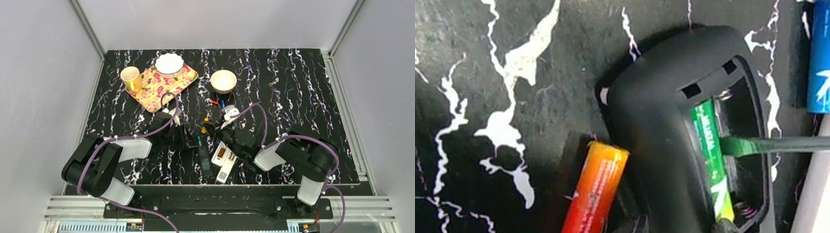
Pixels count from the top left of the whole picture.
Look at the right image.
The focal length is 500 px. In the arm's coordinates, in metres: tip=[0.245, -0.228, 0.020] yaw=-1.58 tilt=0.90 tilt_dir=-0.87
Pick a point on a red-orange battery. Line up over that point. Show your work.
Red-orange battery: at (588, 199)
Going straight down, the gripper lands at: (677, 229)
Error right in the picture ≈ -0.027 m
Error up in the picture ≈ 0.015 m
Picture right, in the arm's axes = (cos(yaw), sin(yaw)) = (cos(-1.58), sin(-1.58)) = (-0.009, -1.000)
Picture up, in the arm's axes = (-sin(yaw), cos(yaw)) = (1.000, -0.009)
Move = error right · picture right + error up · picture up = -0.027 · (-0.009, -1.000) + 0.015 · (1.000, -0.009) = (0.015, 0.027) m
New position = tip + move = (0.245, -0.228) + (0.015, 0.027) = (0.260, -0.201) m
Distance to move = √(0.015² + 0.027²) = 0.031 m
Lined up before moving (within 0.02 m)? 0.031 ≥ 0.02, so no
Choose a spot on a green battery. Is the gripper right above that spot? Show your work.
Green battery: at (708, 137)
Going straight down, the gripper lands at: (677, 229)
Error right in the picture ≈ 0.003 m
Error up in the picture ≈ 0.029 m
Picture right, in the arm's axes = (cos(yaw), sin(yaw)) = (cos(-1.58), sin(-1.58)) = (-0.009, -1.000)
Picture up, in the arm's axes = (-sin(yaw), cos(yaw)) = (1.000, -0.009)
Move = error right · picture right + error up · picture up = 0.003 · (-0.009, -1.000) + 0.029 · (1.000, -0.009) = (0.029, -0.003) m
New position = tip + move = (0.245, -0.228) + (0.029, -0.003) = (0.274, -0.231) m
Distance to move = √(0.029² + (-0.003)²) = 0.029 m
Lined up (within 0.02 m)? 0.029 ≥ 0.02, so no
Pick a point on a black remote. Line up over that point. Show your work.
Black remote: at (680, 102)
Going straight down, the gripper lands at: (677, 229)
Error right in the picture ≈ -0.006 m
Error up in the picture ≈ 0.040 m
Picture right, in the arm's axes = (cos(yaw), sin(yaw)) = (cos(-1.58), sin(-1.58)) = (-0.009, -1.000)
Picture up, in the arm's axes = (-sin(yaw), cos(yaw)) = (1.000, -0.009)
Move = error right · picture right + error up · picture up = -0.006 · (-0.009, -1.000) + 0.040 · (1.000, -0.009) = (0.040, 0.006) m
New position = tip + move = (0.245, -0.228) + (0.040, 0.006) = (0.285, -0.222) m
Distance to move = √(0.040² + 0.006²) = 0.040 m
Lined up before moving (within 0.02 m)? 0.040 ≥ 0.02, so no
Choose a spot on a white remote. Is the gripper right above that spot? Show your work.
White remote: at (814, 224)
Going straight down, the gripper lands at: (677, 229)
Error right in the picture ≈ 0.074 m
Error up in the picture ≈ -0.022 m
Picture right, in the arm's axes = (cos(yaw), sin(yaw)) = (cos(-1.58), sin(-1.58)) = (-0.009, -1.000)
Picture up, in the arm's axes = (-sin(yaw), cos(yaw)) = (1.000, -0.009)
Move = error right · picture right + error up · picture up = 0.074 · (-0.009, -1.000) + (-0.022) · (1.000, -0.009) = (-0.023, -0.074) m
New position = tip + move = (0.245, -0.228) + (-0.023, -0.074) = (0.222, -0.302) m
Distance to move = √((-0.023)² + (-0.074)²) = 0.077 m
Lined up (within 0.02 m)? 0.077 ≥ 0.02, so no
